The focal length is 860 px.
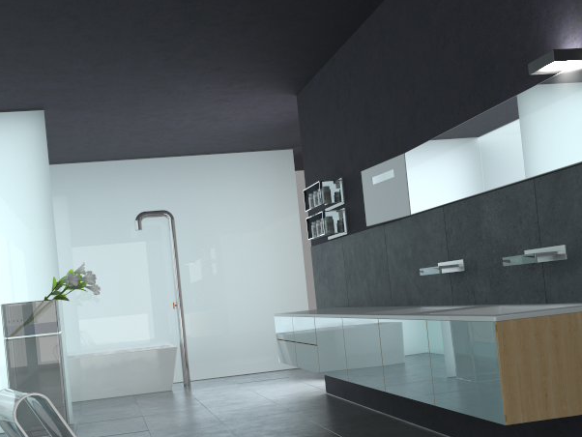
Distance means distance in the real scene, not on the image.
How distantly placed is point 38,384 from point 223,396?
2.93 meters

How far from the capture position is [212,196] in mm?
14528

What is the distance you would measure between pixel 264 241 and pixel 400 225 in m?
7.15

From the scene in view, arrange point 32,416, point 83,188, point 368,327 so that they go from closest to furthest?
1. point 368,327
2. point 32,416
3. point 83,188

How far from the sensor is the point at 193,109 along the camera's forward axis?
11195 millimetres

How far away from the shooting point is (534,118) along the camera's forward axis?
5259 mm

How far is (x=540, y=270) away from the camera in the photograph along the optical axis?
5322 mm

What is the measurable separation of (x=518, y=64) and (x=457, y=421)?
2.87 m

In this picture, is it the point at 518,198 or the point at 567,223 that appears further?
the point at 518,198

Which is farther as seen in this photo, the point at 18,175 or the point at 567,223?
the point at 18,175

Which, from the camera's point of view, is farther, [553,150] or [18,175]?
[18,175]

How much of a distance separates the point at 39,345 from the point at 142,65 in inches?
127

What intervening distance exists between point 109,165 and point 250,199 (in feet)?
7.94

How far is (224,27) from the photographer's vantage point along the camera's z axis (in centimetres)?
799

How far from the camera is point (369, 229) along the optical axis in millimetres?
8495

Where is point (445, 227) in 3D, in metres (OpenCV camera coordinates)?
(1.20, 0.07, 6.70)

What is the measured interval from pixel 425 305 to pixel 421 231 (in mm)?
624

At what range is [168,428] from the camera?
8.93 m

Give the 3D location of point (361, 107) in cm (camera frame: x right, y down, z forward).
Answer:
(69, -108, 855)

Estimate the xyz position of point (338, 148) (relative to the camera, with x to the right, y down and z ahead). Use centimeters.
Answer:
(52, -75, 939)

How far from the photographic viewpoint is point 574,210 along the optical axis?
4.91 m

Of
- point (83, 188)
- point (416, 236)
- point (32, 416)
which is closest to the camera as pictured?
point (416, 236)

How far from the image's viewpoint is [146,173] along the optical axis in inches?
564
